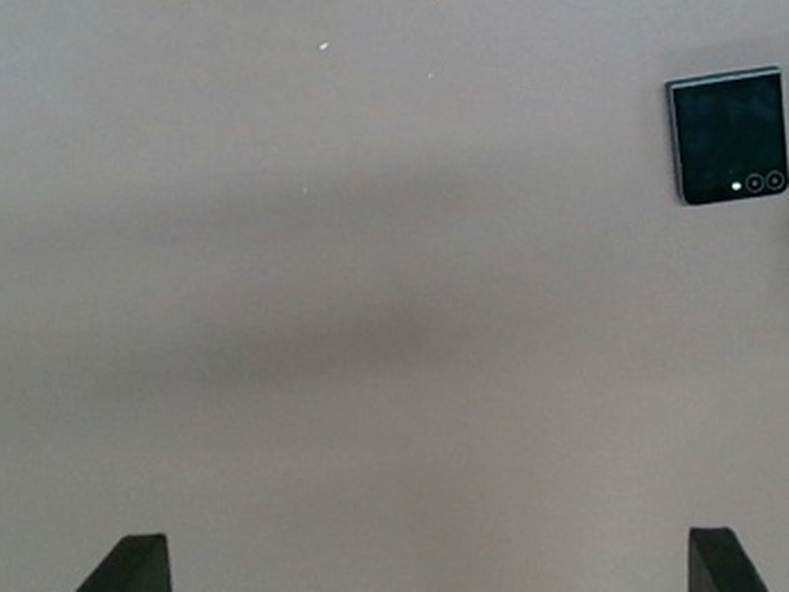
Question: Please tell me the depth of the black phone as seen from the camera. Give it in mm. Digits only.
Answer: 574

Question: What width must the gripper clear to close on the black phone in mm? Digits only.
Answer: 71

